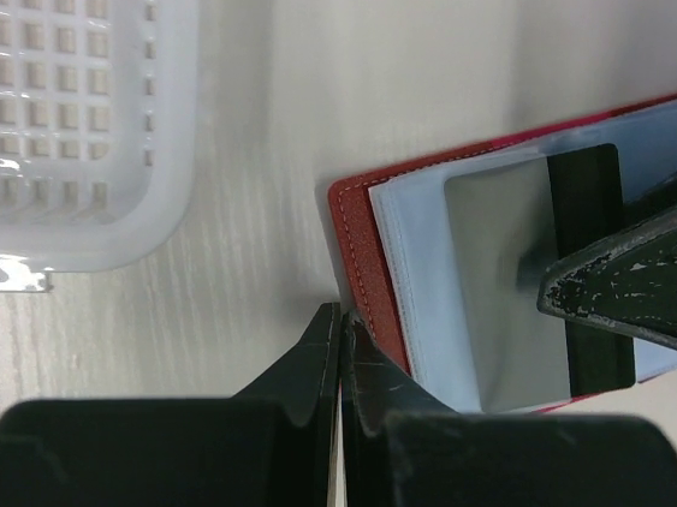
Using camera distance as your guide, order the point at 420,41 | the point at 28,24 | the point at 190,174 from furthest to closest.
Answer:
the point at 420,41
the point at 28,24
the point at 190,174

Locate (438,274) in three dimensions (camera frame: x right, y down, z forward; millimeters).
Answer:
(32, 7, 153)

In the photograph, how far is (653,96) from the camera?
169 mm

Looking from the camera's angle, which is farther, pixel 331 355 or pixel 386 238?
pixel 386 238

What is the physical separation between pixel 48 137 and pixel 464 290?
0.427ft

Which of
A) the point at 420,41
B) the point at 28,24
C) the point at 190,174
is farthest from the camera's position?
the point at 420,41

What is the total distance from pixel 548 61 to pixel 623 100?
0.034m

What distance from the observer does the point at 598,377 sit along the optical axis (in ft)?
0.542

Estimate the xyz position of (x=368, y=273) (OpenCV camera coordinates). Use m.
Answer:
(0.009, 0.006, 0.149)

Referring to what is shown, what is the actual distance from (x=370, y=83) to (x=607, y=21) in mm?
88

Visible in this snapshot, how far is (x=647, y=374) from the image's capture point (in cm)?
18.0

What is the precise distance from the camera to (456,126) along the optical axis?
15.3cm

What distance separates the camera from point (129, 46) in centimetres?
12.4

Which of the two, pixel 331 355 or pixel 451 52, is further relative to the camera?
pixel 451 52

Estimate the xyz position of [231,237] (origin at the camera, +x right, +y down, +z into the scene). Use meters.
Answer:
(-0.032, -0.005, 0.141)

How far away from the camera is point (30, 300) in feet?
0.425

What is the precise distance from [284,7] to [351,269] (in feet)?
0.261

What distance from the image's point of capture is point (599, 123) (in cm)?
16.1

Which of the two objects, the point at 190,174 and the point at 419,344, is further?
the point at 419,344

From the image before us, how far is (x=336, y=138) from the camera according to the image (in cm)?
14.4

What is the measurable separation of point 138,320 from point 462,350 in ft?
0.341

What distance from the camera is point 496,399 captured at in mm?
162
